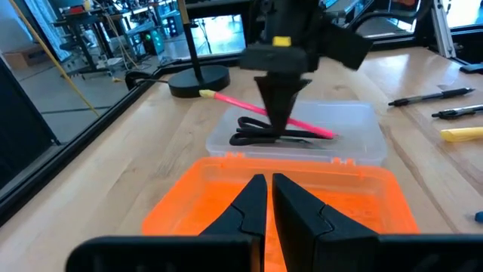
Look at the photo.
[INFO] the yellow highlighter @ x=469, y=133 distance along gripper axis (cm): 19
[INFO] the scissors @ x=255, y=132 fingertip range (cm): 26
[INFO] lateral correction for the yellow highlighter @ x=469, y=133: right
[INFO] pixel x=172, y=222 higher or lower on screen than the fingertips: lower
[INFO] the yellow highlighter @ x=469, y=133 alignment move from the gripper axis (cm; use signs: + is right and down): (27, 4)
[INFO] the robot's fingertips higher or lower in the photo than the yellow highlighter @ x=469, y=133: lower
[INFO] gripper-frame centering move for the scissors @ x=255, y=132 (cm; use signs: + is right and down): (1, 6)
